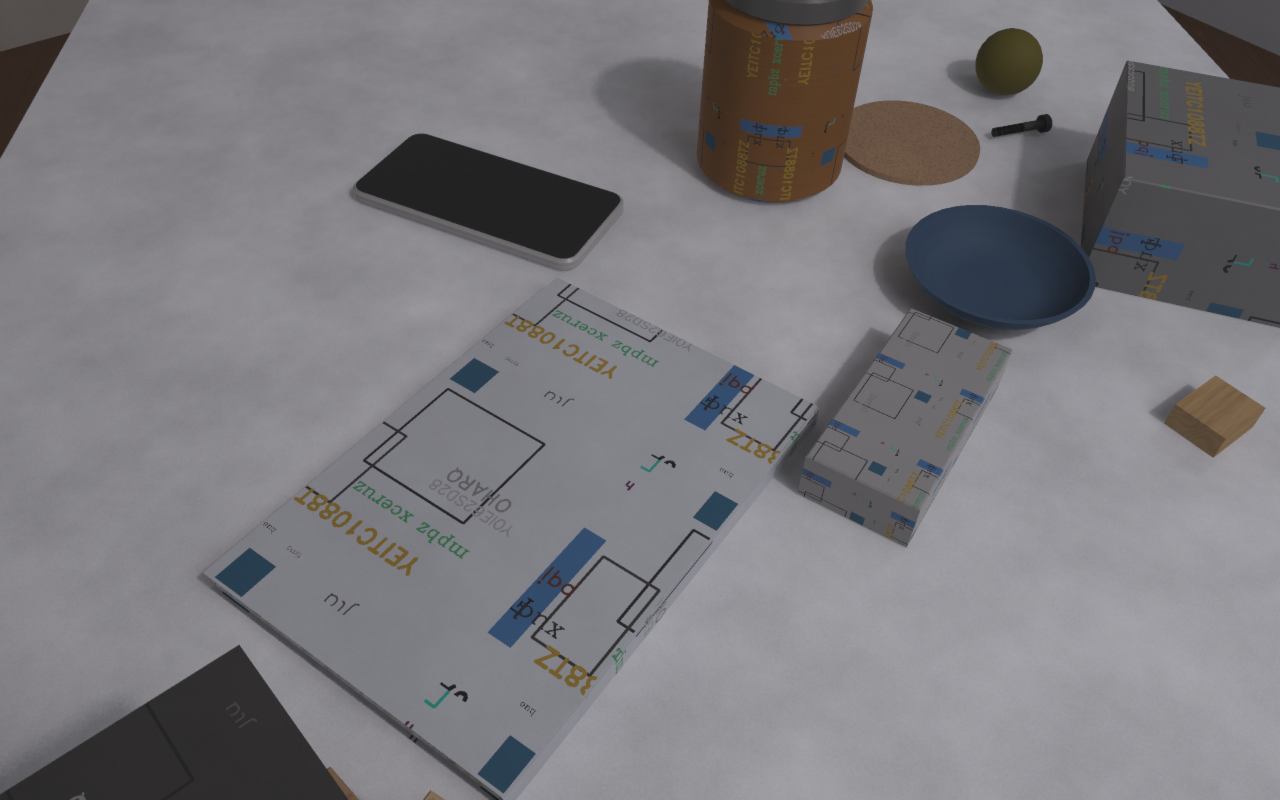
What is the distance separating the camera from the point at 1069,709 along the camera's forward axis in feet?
1.314

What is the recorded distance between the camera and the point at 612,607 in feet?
1.350

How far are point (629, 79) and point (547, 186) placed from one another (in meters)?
0.146

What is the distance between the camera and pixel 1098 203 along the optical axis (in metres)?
0.577

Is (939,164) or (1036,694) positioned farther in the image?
(939,164)

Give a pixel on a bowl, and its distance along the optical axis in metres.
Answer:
[999, 267], 0.577 metres

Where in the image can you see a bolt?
(1038, 124)

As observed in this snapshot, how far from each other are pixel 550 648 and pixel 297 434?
17.1cm

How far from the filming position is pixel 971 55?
2.451 ft

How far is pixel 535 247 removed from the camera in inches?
22.47

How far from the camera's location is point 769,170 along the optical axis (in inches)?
23.44

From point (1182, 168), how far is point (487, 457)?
1.244 ft

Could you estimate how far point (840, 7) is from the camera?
0.534 metres

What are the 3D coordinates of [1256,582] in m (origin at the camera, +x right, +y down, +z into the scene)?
(0.262, 0.077, 0.443)

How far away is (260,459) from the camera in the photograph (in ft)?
1.554

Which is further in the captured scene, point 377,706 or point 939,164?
point 939,164

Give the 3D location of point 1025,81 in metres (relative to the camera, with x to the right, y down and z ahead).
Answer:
(0.254, -0.210, 0.687)

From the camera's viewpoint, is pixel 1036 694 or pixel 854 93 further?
pixel 854 93

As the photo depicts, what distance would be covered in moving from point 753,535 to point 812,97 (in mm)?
252
